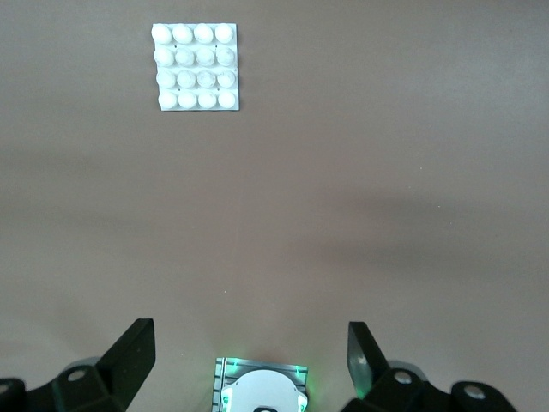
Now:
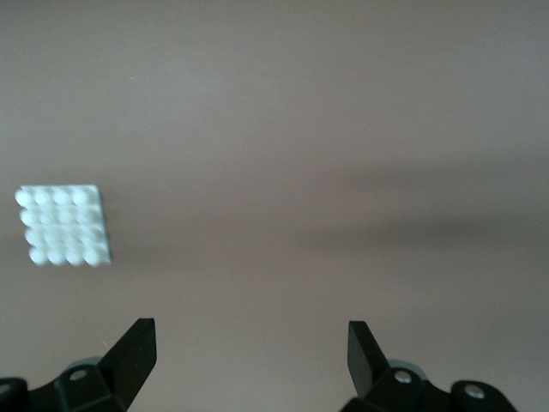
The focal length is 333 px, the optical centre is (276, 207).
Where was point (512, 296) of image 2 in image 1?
[319, 213]
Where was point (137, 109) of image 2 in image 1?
out of view
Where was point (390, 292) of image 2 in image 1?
[224, 195]
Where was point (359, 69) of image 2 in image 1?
out of view
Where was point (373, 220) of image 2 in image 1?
[215, 127]
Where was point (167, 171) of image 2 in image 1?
[32, 44]
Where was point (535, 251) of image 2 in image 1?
[339, 177]
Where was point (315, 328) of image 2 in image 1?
[157, 218]
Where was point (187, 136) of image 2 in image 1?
[54, 13]
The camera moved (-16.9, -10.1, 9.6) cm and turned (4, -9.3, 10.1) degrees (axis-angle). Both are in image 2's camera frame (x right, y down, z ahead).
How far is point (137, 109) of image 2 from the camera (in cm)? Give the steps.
In image 1: out of view, so can't triangulate
Depth by eye ≈ 47.7 cm
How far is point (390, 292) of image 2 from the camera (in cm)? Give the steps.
In image 1: (224, 195)
Lens distortion: small
Without the rotation = (224, 195) rotated by (-4, 9.3, -10.1) degrees = (279, 223)
Parallax in x = 279 - 390 = -111 px
Pixels from centre = 279 - 276 = 3 px
Depth = (focal length * move right - pixels from centre * move ahead) / parallax = (333 * (-16.9) - 3 * 9.6) / (-111) = (-5627.7 - 28.8) / (-111) = -5656.5 / (-111) = 51.0 cm
